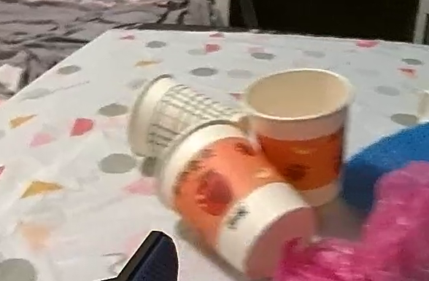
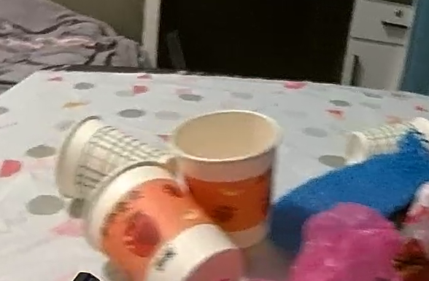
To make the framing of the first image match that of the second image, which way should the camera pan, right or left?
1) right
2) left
1)
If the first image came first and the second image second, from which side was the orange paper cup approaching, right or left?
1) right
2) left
1)
